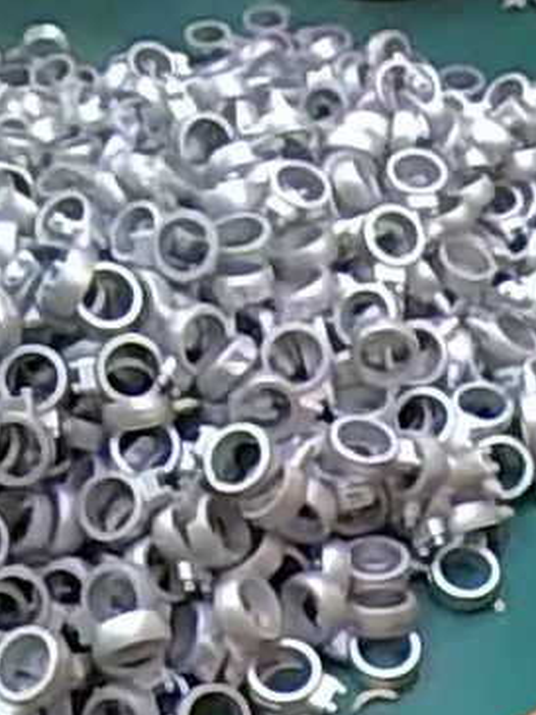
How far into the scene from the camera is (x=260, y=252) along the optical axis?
493mm

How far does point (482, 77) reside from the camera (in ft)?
2.273

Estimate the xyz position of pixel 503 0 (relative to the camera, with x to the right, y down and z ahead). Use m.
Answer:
(0.134, -0.201, 0.760)

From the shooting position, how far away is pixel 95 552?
17.95 inches

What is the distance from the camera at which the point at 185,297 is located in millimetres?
481

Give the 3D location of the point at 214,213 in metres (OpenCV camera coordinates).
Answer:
(-0.021, -0.055, 0.506)

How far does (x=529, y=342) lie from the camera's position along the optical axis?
544 mm

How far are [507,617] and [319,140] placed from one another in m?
0.216

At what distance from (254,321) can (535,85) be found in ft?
0.852

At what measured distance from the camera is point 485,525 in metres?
0.477

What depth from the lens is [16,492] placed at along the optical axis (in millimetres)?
462

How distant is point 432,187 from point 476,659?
0.200 metres

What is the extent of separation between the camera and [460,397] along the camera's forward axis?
0.524m

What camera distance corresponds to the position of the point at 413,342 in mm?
499

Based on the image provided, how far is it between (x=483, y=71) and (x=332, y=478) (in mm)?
313

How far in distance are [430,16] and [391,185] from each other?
24.1 centimetres

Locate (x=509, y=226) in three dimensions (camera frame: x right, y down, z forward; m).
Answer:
(0.108, -0.057, 0.581)
